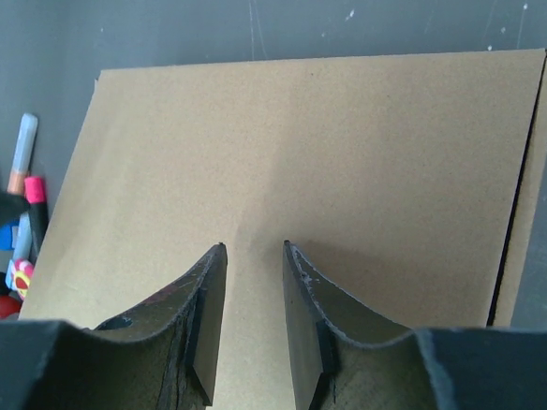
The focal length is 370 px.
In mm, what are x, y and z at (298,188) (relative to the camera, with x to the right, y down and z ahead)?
(10, -7, 149)

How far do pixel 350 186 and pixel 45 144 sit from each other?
445mm

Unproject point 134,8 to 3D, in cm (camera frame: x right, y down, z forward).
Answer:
(-12.9, -18.2, 33.3)

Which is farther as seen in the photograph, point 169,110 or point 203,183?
point 169,110

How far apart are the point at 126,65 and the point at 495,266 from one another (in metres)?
0.344

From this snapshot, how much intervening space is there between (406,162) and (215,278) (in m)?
0.076

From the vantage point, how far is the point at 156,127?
20.3 centimetres

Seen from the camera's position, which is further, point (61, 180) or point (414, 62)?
point (61, 180)

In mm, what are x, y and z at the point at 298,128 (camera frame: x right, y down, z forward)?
(10, -32, 154)

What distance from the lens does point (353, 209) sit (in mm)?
136

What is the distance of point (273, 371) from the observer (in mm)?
141

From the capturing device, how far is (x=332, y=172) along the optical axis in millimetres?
143

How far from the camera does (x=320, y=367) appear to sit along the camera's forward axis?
2.58 inches

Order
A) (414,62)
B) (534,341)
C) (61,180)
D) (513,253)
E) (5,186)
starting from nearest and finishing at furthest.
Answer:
(534,341)
(513,253)
(414,62)
(61,180)
(5,186)

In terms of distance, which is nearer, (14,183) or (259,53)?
(259,53)

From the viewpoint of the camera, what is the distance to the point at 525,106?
4.48 inches

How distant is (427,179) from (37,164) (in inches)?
19.29

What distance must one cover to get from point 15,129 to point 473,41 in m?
0.562

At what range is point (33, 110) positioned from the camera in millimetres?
465

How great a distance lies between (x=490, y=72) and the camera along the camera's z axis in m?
0.120

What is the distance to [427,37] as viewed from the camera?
0.190 m

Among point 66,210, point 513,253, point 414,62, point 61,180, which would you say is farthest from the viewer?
point 61,180

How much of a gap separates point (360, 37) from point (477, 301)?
6.27 inches
